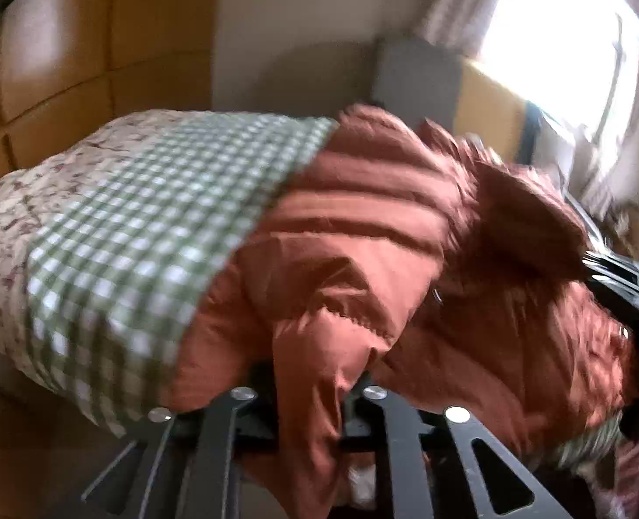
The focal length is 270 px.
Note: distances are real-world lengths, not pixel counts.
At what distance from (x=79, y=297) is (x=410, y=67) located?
129.1cm

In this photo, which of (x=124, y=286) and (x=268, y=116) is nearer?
(x=124, y=286)

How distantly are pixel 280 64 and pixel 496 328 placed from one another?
1.473 meters

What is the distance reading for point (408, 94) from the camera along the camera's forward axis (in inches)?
37.92

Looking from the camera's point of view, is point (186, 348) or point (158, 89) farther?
point (158, 89)

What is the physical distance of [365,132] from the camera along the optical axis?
0.874 ft

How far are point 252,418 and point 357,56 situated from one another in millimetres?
1478

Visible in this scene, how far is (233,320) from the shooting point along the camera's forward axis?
0.510 ft

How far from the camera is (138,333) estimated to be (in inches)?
5.76

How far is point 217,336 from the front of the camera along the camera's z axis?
0.148 metres

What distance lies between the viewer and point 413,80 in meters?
0.932

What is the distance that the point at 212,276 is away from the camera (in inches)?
7.47

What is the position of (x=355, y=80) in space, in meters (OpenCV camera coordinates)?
(0.183, -0.881, 1.112)

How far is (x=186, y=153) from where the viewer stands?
1.151ft

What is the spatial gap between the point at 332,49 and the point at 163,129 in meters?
1.089

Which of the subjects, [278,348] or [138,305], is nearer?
[278,348]

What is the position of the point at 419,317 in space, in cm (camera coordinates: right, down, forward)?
(6.5, 3.7, 16.3)
